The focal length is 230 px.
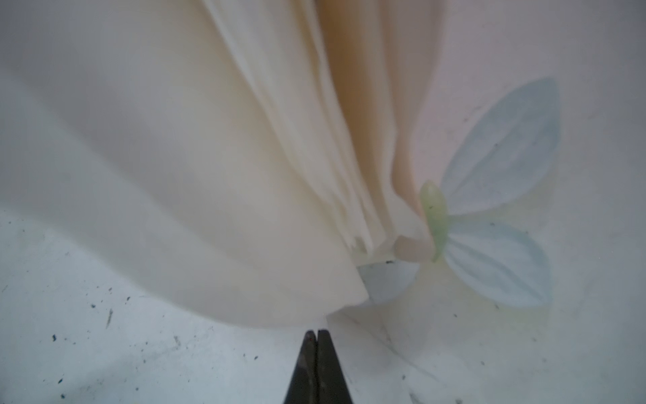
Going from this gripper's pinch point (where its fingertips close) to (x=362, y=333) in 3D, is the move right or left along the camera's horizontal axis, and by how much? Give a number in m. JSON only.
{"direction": "right", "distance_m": 0.022}

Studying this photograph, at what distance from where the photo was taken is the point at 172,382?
126 millimetres

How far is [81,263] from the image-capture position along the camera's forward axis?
0.472 feet

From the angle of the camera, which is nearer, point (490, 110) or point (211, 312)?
point (490, 110)

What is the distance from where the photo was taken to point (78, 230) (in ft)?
0.47

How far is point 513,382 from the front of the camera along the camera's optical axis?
0.09 m

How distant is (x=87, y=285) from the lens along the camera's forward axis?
5.59 inches

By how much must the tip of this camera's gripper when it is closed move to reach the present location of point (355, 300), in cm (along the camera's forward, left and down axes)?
(1.2, -1.9, -1.3)

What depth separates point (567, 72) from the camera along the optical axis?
0.09 meters

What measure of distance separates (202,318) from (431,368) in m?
0.12

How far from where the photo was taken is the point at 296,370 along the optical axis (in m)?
0.07

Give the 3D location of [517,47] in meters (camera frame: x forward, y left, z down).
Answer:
(0.096, -0.085, -0.066)

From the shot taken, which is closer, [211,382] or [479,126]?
[479,126]

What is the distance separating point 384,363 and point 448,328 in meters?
0.03

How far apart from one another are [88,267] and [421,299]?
19.5cm

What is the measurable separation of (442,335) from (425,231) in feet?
0.14

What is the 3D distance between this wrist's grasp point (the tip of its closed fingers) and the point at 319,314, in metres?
0.02

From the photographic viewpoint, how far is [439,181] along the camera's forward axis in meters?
0.10

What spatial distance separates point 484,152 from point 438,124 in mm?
22

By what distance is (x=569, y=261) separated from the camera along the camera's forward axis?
3.51 inches

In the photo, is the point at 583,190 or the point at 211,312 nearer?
the point at 583,190

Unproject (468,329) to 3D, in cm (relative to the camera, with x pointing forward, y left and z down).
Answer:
(9.6, -6.4, 4.6)

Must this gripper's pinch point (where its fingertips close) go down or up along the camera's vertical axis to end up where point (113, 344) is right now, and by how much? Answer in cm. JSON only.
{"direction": "down", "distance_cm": 2.3}

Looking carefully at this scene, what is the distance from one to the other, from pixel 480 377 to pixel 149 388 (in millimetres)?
171

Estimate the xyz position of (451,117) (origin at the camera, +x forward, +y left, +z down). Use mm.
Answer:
(100, -60, -40)
